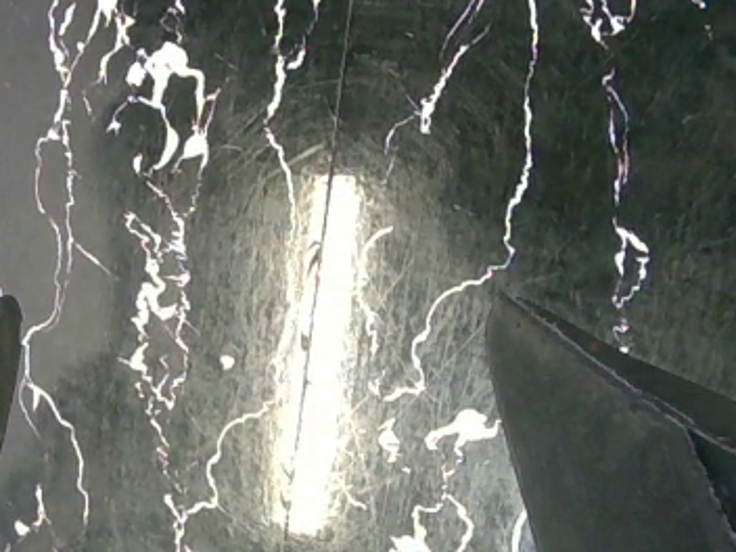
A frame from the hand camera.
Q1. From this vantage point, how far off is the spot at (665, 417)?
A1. 4 inches

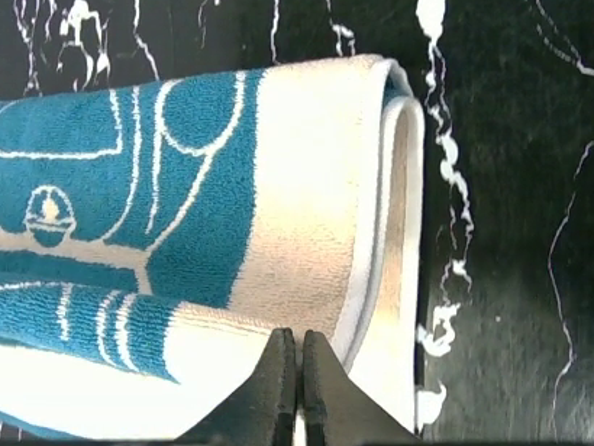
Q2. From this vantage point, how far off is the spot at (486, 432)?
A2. 9 inches

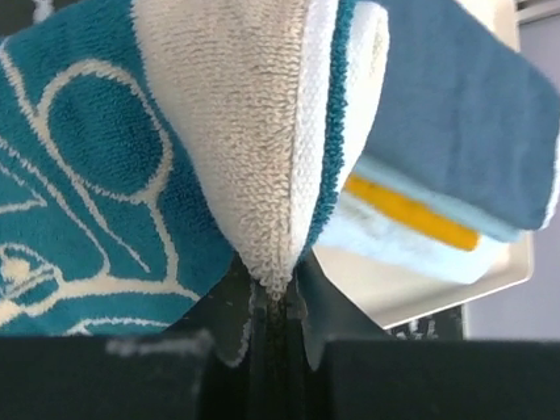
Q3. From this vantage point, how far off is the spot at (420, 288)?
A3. 17 inches

